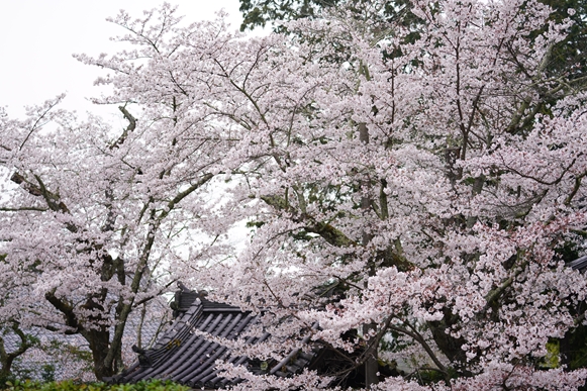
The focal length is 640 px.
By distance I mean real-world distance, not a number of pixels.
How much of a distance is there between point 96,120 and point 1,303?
362cm

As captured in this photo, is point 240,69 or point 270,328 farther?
point 240,69

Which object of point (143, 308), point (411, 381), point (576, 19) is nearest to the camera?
point (411, 381)

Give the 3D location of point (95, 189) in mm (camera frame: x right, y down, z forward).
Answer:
(-3212, -98, 10288)

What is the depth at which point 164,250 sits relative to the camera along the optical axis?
36.8 feet

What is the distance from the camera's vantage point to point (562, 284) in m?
7.40

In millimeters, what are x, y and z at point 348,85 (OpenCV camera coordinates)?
(875, -1769, 10249)

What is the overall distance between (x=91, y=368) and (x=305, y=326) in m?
9.02

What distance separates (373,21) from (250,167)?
388 cm

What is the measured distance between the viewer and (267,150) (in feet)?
25.7

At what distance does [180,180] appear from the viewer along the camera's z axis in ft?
29.2

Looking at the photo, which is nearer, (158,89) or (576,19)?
(158,89)

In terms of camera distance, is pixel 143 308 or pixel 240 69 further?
pixel 143 308

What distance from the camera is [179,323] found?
10.2 m

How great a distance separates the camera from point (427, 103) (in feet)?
30.8

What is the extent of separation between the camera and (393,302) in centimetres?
587

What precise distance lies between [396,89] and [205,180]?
3.26 m

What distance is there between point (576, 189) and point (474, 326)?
1820 millimetres

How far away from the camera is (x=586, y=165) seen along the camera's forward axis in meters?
6.89

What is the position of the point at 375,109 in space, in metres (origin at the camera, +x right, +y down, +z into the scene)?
(1.16, -1.22, 9.09)

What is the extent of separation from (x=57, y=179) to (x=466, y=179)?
277 inches

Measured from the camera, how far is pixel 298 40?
13.1 meters

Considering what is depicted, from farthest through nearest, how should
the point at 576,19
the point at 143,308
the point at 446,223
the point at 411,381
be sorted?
the point at 576,19 → the point at 143,308 → the point at 446,223 → the point at 411,381
